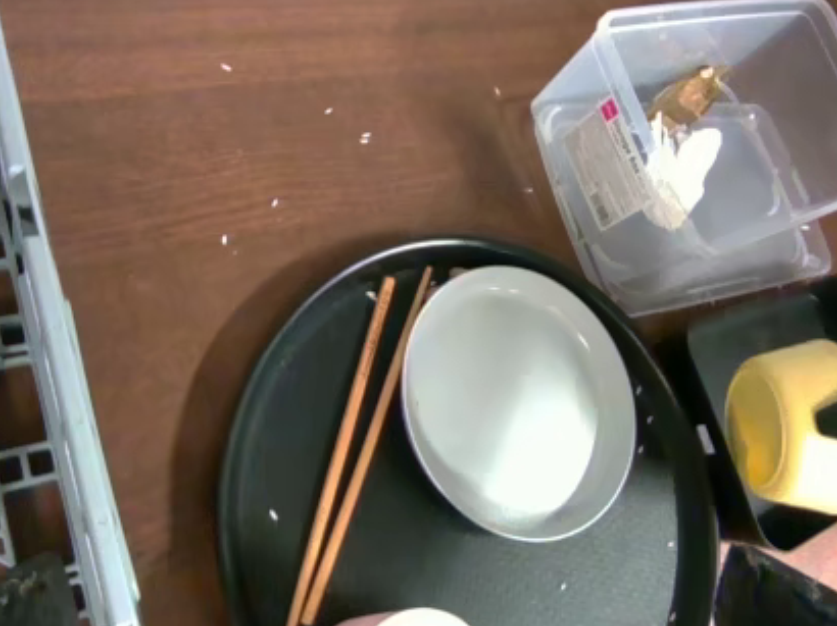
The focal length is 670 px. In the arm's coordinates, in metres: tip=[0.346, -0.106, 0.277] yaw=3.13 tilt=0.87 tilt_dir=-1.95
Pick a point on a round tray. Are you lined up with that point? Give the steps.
Round tray: at (266, 455)
Going straight down, the gripper lands at: (176, 581)
Error right in the picture ≈ 0.041 m
Error up in the picture ≈ 0.069 m
Picture right, in the arm's axes = (cos(yaw), sin(yaw)) = (cos(3.13), sin(3.13)) = (-1.000, 0.012)
Picture up, in the arm's axes = (-sin(yaw), cos(yaw)) = (-0.012, -1.000)
Move = error right × picture right + error up × picture up = 0.041 × (-1.000, 0.012) + 0.069 × (-0.012, -1.000) = (-0.042, -0.069) m
Goal = tip + move = (0.346, -0.106) + (-0.042, -0.069) = (0.304, -0.175) m
Length of the move = √((-0.042)² + (-0.069)²) = 0.081 m
Lined up (within 0.02 m)? 0.081 ≥ 0.02, so no
